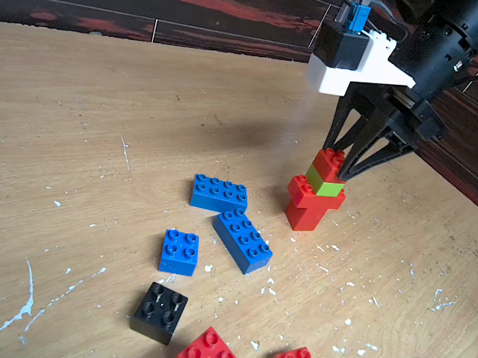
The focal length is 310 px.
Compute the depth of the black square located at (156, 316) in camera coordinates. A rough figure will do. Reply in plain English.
Looks like 23 cm.
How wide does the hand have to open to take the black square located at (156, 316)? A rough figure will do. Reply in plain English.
About 3 cm, judging by the image.
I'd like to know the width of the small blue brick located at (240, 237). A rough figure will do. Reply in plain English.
Around 3 cm, I'd say.
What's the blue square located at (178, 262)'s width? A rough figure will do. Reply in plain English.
3 cm or so.
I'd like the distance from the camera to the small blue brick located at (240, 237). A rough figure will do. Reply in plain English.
31 cm from the camera.
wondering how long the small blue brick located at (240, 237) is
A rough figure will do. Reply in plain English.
Roughly 6 cm.
